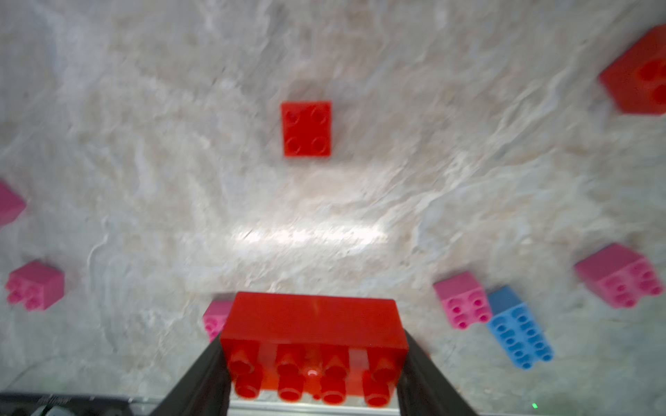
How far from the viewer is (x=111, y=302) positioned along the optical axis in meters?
0.24

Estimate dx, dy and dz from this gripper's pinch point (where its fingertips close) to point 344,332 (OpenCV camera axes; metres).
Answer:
(0.008, -0.011, -0.016)

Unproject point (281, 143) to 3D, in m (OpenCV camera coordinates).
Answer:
(-0.027, -0.045, 0.172)

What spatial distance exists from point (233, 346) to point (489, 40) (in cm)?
20.2

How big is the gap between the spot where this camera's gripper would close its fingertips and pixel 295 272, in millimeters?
118

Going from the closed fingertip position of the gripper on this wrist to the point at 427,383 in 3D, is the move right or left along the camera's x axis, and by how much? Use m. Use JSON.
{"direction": "right", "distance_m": 0.030}

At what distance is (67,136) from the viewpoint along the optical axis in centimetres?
18.3

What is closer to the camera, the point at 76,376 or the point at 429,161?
the point at 429,161

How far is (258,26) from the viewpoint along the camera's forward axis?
14.8cm

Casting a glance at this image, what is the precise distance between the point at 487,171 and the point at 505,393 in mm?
231

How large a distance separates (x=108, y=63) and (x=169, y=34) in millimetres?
51

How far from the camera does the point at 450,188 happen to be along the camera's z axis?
0.17 m

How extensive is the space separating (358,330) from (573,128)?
19.4 centimetres

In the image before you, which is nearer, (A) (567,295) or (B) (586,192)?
(B) (586,192)

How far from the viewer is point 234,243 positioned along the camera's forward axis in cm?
20.5

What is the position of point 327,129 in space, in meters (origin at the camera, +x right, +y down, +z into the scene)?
(0.006, -0.047, 0.150)

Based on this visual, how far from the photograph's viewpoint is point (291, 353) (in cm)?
7.8

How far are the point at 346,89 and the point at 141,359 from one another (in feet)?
1.13

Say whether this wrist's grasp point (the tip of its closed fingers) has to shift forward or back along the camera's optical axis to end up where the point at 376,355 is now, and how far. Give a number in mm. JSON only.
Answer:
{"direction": "back", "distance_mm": 17}

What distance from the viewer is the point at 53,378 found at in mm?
297

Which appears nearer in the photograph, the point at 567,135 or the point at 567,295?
the point at 567,135

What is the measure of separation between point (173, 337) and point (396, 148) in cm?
28.5

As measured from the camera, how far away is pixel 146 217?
0.666 feet

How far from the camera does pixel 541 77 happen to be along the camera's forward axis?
0.15 m

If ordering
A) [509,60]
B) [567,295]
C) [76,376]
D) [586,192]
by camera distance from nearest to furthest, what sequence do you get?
1. [509,60]
2. [586,192]
3. [567,295]
4. [76,376]

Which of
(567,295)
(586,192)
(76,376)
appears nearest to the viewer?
(586,192)

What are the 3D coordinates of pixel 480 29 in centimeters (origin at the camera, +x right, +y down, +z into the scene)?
(9.8, -10.0, 14.0)
